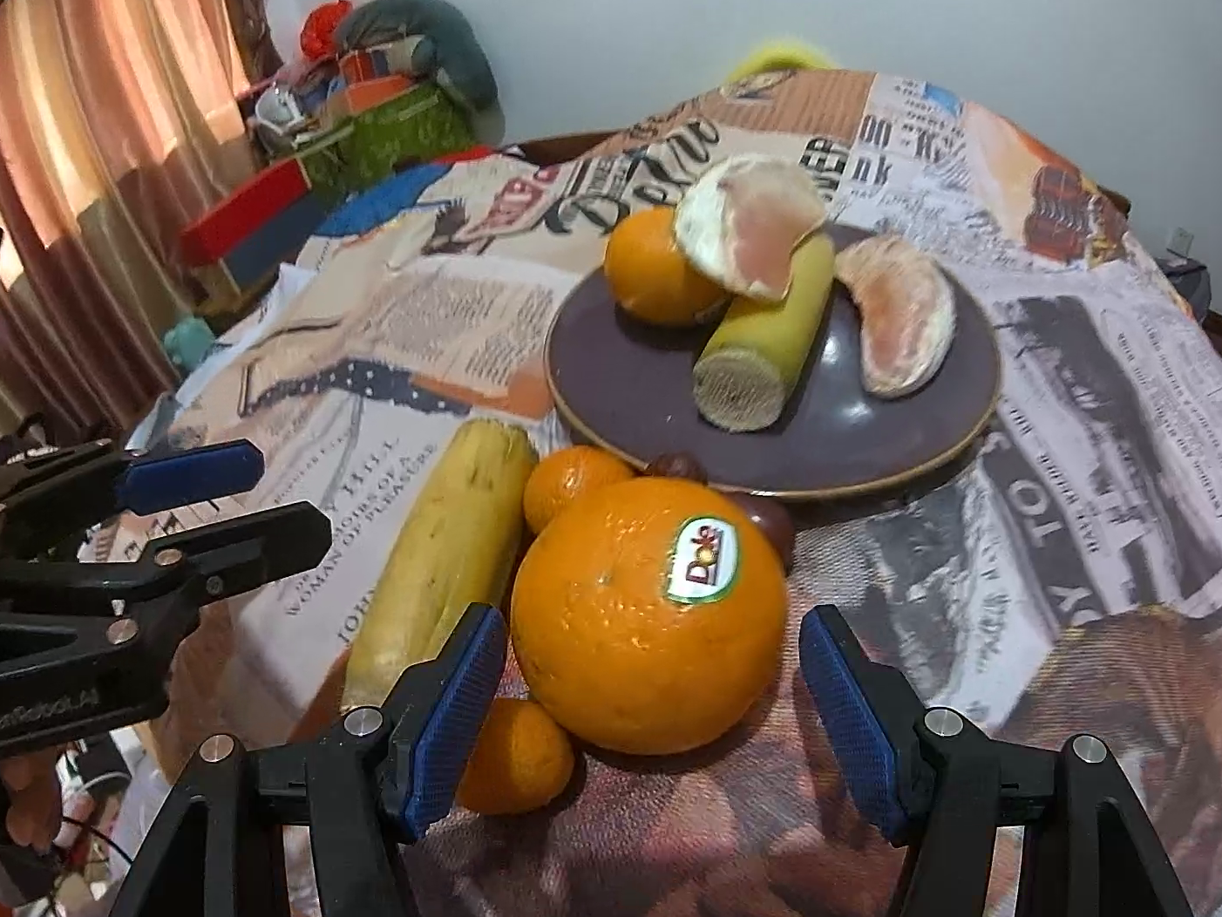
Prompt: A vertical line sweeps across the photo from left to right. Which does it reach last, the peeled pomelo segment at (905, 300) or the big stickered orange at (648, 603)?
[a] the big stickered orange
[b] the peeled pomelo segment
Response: [b]

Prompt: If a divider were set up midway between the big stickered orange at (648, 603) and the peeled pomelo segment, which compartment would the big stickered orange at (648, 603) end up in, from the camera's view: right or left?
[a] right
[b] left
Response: [b]

